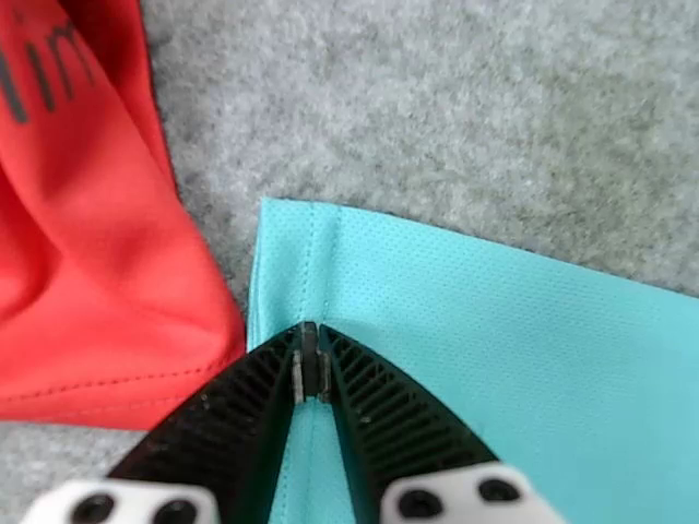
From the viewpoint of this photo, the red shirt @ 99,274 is 4 inches away.
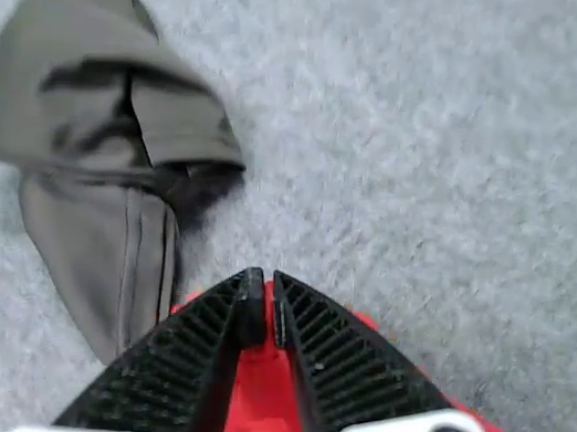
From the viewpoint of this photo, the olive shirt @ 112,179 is 10 inches away.
